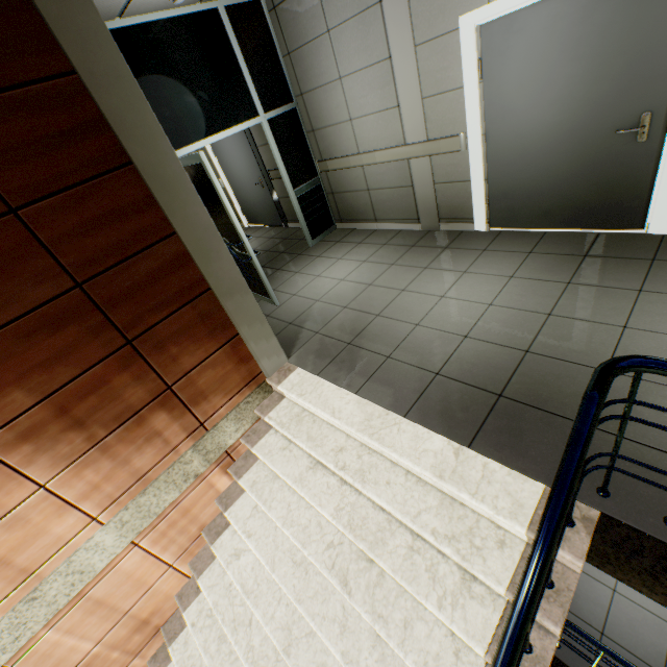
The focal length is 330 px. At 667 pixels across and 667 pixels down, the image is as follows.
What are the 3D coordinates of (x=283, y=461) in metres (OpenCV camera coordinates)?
(-0.44, 1.14, 2.99)

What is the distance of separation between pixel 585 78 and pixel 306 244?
421cm

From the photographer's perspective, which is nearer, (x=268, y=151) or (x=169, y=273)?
(x=169, y=273)

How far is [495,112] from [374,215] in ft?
7.41

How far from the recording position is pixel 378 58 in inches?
155

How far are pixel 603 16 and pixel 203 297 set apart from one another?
12.8ft

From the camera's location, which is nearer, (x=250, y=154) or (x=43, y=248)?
(x=43, y=248)

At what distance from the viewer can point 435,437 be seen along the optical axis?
7.59 feet

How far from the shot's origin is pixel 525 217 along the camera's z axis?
12.9ft

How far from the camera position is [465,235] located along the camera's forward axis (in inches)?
175

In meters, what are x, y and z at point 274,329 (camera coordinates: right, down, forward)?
(-0.73, -0.05, 4.12)

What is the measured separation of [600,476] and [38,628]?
12.9ft

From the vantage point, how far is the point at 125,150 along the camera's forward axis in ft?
7.15

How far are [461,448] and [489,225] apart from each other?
321cm

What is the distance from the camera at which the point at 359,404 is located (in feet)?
9.04

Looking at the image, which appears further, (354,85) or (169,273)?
(354,85)

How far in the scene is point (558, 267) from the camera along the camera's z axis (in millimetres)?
3314

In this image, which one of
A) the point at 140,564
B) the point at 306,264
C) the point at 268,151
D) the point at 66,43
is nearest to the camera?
the point at 66,43

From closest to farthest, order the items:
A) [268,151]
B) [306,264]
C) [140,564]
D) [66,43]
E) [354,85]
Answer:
[66,43] < [140,564] < [354,85] < [306,264] < [268,151]

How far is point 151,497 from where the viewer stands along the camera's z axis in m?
2.83

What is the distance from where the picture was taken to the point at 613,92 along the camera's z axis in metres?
2.84

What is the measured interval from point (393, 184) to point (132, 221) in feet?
12.1

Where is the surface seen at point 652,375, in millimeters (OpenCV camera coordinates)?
(2071, 274, 2162)
